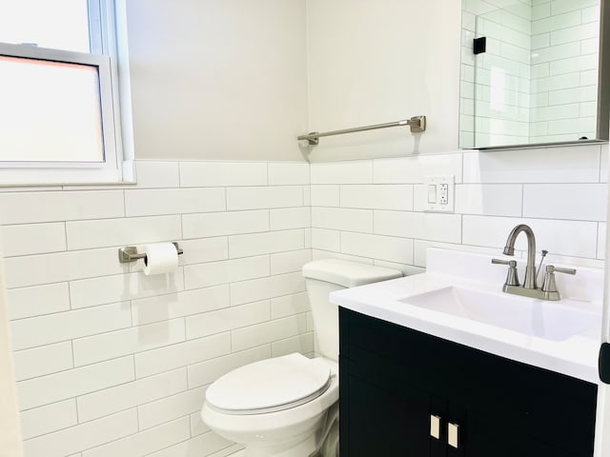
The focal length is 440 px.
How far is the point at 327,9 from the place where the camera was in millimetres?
1911

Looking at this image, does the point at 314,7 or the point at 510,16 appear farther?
the point at 314,7

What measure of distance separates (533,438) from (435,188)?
0.84 m

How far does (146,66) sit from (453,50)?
1076 mm

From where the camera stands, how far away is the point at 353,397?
4.31 feet

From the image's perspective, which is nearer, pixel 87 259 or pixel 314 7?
pixel 87 259

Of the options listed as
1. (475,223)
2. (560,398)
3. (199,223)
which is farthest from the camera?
(199,223)

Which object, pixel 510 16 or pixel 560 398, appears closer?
pixel 560 398

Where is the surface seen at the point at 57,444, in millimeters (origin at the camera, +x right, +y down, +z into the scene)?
(-818, 714, 1461)

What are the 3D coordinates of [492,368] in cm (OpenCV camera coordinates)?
(40, 30, 94)

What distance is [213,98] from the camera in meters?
1.77

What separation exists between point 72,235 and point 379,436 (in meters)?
1.14

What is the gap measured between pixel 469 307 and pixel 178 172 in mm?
1121

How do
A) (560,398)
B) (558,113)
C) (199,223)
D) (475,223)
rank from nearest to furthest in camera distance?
1. (560,398)
2. (558,113)
3. (475,223)
4. (199,223)

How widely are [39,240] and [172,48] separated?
0.83 metres

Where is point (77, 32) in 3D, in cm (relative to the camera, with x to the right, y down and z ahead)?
(-82, -71, 160)

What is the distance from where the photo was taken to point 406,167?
1616mm

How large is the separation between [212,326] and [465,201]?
3.53ft

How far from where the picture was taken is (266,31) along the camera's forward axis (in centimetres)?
189

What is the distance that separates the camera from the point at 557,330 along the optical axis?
1.14 meters

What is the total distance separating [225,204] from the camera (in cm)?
178

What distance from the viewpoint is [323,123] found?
6.55 feet

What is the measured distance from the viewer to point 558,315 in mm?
1133
